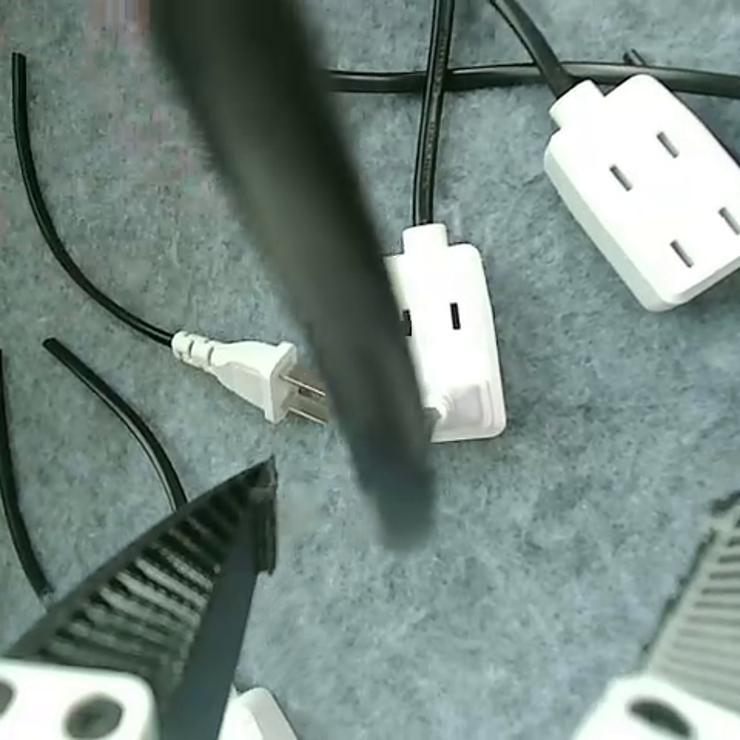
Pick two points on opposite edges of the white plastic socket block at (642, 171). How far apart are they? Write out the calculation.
True span ≈ 5.5 cm
Edge pixels: (577, 86), (723, 277)
Span in pixels = √((723 − 577)² + (277 − 86)²) = 240 px
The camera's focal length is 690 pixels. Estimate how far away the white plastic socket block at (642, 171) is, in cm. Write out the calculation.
Distance from the camera = focal length × true span / span in pixels = 690 × 5.5 / 240 = 15.8 cm
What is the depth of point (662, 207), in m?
0.154
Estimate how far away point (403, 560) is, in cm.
19.8
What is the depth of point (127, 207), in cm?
22.6
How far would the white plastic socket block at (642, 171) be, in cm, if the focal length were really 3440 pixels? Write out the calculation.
Distance from the camera = focal length × true span / span in pixels = 3440 × 5.5 / 240 = 78.8 cm
